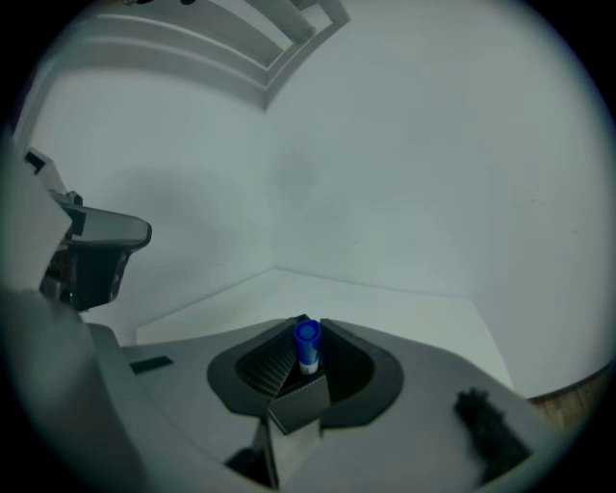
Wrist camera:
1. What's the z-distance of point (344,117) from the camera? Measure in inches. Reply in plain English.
The distance from the camera to point (344,117) is 15.8 in.
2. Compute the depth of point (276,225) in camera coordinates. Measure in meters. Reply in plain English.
From where the picture was taken, point (276,225) is about 0.666 m away.
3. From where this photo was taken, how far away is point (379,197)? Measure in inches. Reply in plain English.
Point (379,197) is at a depth of 15.9 in.
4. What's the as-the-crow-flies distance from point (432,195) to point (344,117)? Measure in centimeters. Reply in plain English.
A straight line from point (432,195) to point (344,117) would be 38.6 cm long.
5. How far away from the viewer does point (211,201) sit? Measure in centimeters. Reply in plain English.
Looking through the camera, point (211,201) is about 46.3 cm away.
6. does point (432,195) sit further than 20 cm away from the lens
Yes.
